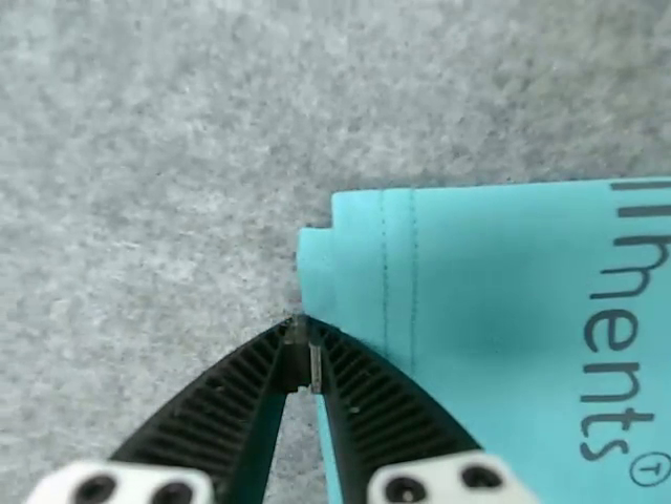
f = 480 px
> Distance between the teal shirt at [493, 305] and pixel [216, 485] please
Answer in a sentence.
The distance separating the teal shirt at [493, 305] and pixel [216, 485] is roughly 6.9 cm.
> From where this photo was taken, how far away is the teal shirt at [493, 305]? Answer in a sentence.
The teal shirt at [493, 305] is at a depth of 10.9 cm.
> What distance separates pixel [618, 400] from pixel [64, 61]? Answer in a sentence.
Measured point to point, pixel [618, 400] and pixel [64, 61] are 14.7 cm apart.
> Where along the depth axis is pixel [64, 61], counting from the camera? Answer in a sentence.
Pixel [64, 61] sits 10.2 cm from the camera.
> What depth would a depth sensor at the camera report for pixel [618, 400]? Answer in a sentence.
From the viewpoint of this photo, pixel [618, 400] is 11.4 cm away.
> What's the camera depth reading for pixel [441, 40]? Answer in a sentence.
Looking through the camera, pixel [441, 40] is about 9.7 cm away.
